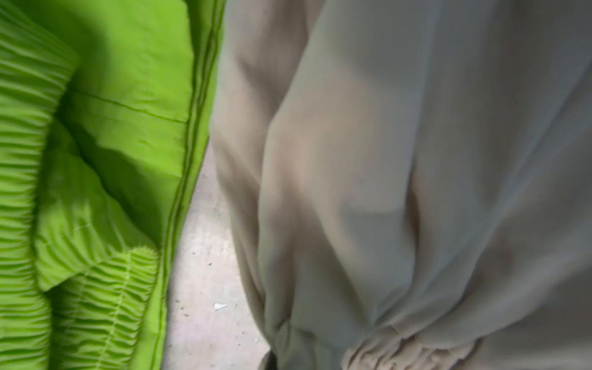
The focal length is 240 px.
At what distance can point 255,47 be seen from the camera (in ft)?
0.314

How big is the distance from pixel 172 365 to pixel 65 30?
0.546 ft

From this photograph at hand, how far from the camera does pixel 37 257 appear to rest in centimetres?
8.7

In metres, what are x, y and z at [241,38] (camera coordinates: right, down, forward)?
(-0.021, -0.053, 0.094)

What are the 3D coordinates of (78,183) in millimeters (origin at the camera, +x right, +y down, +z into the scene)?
(-84, 0, 94)

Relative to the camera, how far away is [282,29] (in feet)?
0.315

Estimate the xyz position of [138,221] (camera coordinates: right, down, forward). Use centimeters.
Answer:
(-7.4, 1.6, 11.4)

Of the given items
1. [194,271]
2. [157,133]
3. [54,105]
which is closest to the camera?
[54,105]

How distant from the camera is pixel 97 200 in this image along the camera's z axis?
0.096 metres

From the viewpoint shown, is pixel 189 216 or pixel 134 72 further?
pixel 189 216

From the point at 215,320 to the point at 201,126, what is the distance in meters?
0.102

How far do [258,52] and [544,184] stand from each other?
0.462ft

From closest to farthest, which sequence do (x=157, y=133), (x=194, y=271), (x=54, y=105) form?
(x=54, y=105)
(x=157, y=133)
(x=194, y=271)

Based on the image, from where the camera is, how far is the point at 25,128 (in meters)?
0.078

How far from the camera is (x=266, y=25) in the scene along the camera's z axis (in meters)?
0.095

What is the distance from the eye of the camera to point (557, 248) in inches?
4.38

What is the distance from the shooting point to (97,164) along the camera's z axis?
0.109 meters

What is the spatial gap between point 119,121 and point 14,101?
0.032 metres

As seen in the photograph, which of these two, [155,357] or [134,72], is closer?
[134,72]

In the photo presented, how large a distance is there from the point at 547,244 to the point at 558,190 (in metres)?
0.024

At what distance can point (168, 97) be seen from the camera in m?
0.104

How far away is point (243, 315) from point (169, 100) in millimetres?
113

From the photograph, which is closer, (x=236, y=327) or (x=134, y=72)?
(x=134, y=72)
